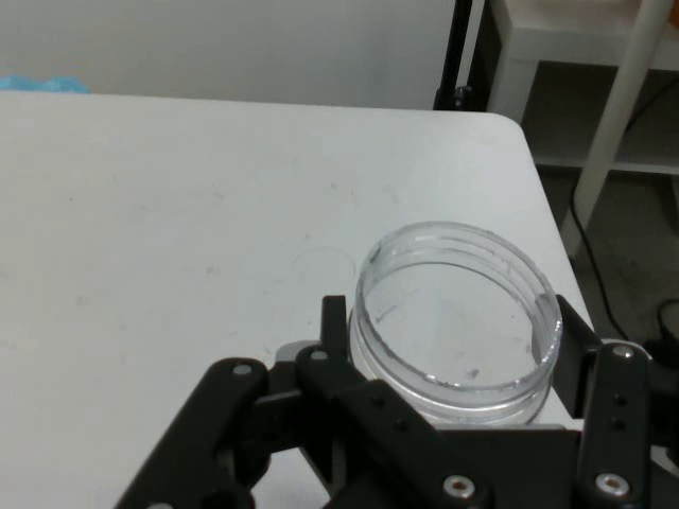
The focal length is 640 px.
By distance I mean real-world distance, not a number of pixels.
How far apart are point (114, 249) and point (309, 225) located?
0.145 metres

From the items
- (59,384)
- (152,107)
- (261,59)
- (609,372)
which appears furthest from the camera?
(261,59)

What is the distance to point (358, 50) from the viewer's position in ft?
3.233

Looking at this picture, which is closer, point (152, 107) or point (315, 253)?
point (315, 253)

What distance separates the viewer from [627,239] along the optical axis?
1.301 m

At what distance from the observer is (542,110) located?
123.4 cm

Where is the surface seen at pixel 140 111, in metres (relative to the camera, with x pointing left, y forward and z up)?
(0.184, 0.595, 0.131)

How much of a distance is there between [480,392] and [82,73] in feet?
3.207

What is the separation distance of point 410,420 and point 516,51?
3.173ft

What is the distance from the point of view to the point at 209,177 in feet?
1.750

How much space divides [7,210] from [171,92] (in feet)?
1.868

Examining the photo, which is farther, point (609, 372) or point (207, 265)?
point (207, 265)

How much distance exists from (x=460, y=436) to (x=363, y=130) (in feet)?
1.620

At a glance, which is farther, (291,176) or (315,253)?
(291,176)

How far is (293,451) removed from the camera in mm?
364

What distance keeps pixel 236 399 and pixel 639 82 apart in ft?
3.208

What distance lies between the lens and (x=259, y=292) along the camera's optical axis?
0.447 metres

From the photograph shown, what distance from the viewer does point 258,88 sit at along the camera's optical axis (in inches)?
40.27

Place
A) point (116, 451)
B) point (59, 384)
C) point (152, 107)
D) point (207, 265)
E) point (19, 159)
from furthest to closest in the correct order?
point (152, 107) > point (19, 159) > point (207, 265) > point (59, 384) > point (116, 451)

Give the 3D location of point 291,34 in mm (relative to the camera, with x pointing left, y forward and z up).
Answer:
(73, 960, 327)

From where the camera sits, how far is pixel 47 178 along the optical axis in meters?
0.523

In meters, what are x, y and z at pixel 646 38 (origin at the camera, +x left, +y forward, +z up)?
(-0.421, 0.891, 0.297)

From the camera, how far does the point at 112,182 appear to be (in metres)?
0.522
